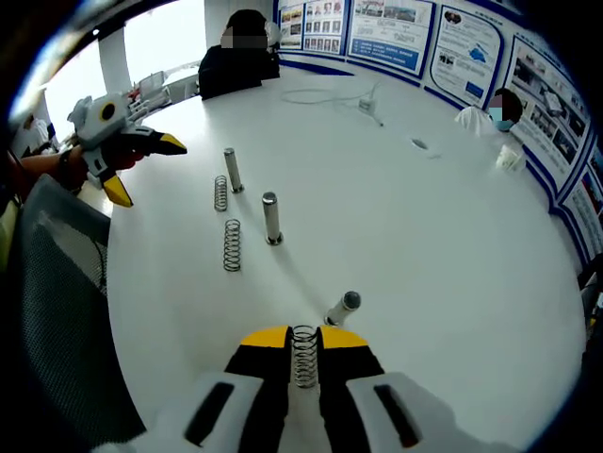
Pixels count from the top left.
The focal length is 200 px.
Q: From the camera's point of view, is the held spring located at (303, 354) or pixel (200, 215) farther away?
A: pixel (200, 215)
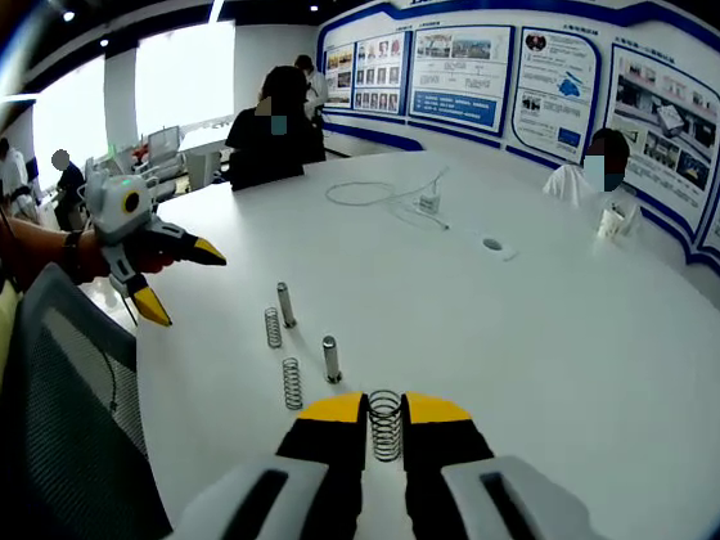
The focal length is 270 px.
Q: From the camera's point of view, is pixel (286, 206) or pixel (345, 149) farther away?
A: pixel (345, 149)
